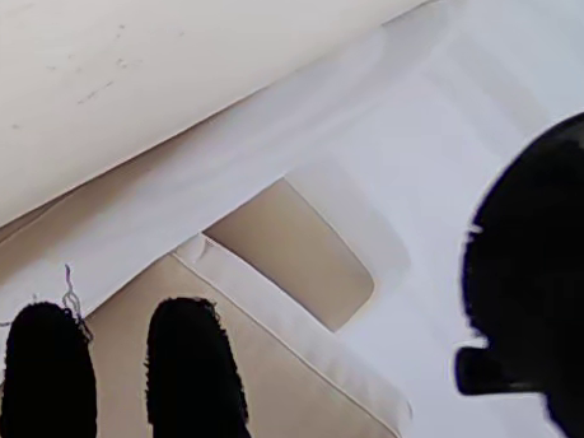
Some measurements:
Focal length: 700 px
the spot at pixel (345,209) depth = 0.614 metres
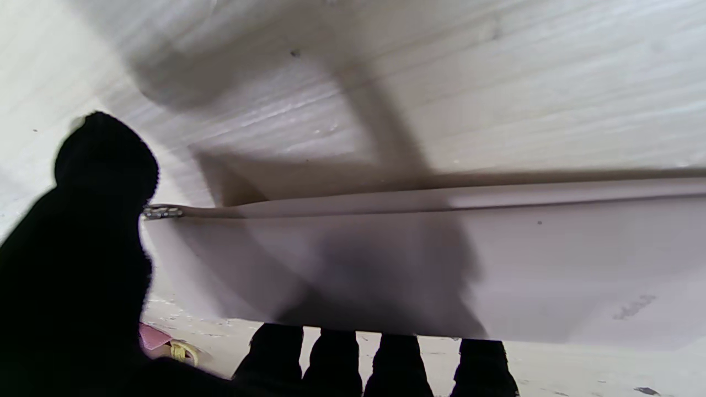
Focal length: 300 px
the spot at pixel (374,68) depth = 0.069 metres
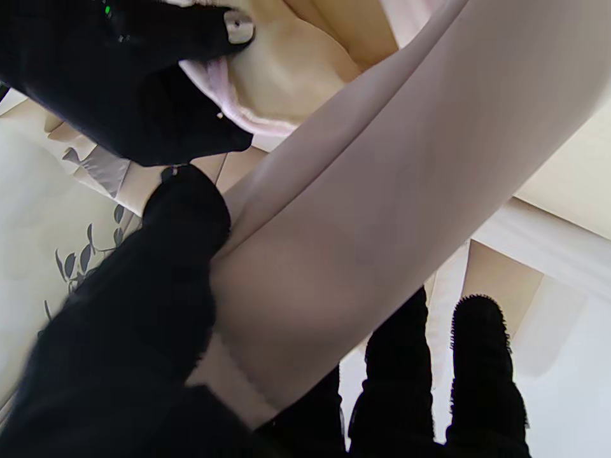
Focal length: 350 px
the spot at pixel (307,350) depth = 0.099 metres
